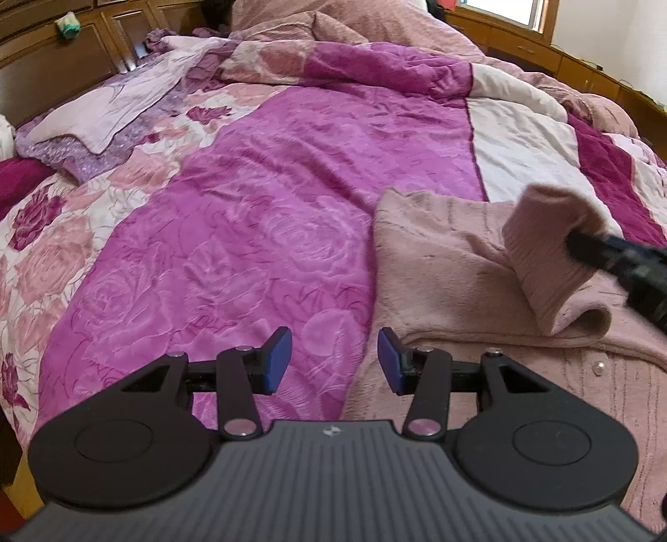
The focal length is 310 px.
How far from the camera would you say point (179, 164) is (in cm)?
38.0

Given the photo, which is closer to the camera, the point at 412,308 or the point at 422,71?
the point at 412,308

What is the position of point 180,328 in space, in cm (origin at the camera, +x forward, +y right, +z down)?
(21.7, -11.9, 5.2)

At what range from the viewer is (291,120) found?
1.640 ft

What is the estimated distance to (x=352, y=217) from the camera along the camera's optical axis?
315 millimetres

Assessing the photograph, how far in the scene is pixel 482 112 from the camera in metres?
0.586

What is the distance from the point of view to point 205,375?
0.089 meters

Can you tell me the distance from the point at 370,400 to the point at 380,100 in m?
0.583

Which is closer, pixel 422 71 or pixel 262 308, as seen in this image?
pixel 262 308

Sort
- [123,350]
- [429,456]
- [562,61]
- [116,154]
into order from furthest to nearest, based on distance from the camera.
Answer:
[562,61], [116,154], [123,350], [429,456]

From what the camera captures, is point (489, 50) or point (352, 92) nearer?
point (352, 92)

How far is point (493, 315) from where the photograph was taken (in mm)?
218

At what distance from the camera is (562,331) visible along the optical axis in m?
0.206

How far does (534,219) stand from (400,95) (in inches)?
21.05

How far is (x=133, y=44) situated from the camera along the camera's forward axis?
0.735 meters

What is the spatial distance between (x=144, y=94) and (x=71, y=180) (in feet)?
0.869

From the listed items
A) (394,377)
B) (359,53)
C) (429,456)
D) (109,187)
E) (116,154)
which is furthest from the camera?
(359,53)

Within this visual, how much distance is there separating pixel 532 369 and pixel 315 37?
0.969 m

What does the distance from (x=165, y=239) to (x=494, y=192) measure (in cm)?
41.3

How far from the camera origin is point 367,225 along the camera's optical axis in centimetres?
30.9

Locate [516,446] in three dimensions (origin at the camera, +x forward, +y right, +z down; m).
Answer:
(0.047, 0.037, 0.038)

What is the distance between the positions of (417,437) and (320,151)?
1.289 ft

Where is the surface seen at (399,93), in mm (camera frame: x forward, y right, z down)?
(611, 148, -374)
